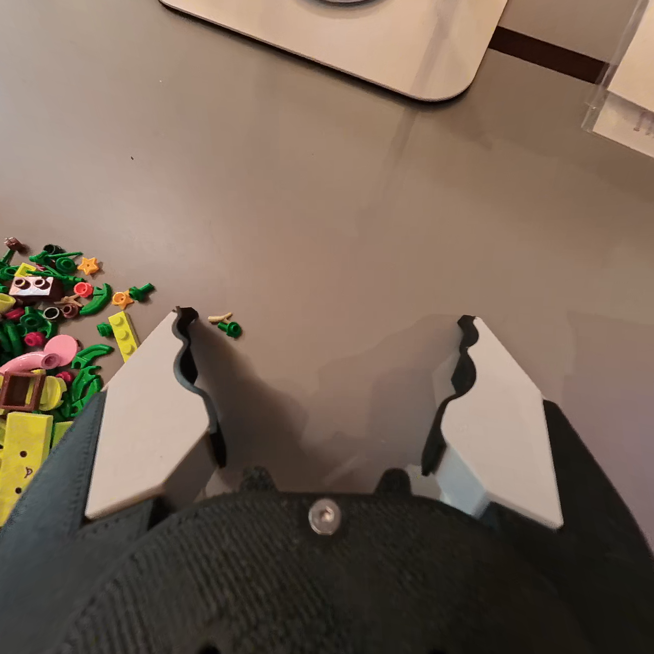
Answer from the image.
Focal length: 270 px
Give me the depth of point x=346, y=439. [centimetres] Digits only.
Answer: 13.3
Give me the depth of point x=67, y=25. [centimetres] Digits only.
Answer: 17.9
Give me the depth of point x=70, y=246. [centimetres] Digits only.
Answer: 15.0
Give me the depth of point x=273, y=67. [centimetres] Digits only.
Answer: 17.5
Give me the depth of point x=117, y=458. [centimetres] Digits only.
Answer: 6.3
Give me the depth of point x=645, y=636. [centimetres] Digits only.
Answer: 4.1
